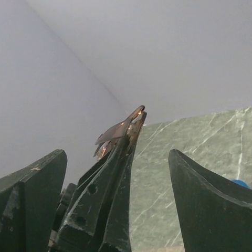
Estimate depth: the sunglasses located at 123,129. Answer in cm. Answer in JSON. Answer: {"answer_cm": 21.8}
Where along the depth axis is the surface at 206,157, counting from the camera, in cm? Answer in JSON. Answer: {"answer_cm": 61.1}
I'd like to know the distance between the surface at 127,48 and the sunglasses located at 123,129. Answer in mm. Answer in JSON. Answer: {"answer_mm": 563}
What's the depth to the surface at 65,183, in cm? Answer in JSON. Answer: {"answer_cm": 79.1}
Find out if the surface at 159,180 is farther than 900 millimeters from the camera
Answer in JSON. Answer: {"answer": false}
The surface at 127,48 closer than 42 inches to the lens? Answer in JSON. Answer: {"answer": true}
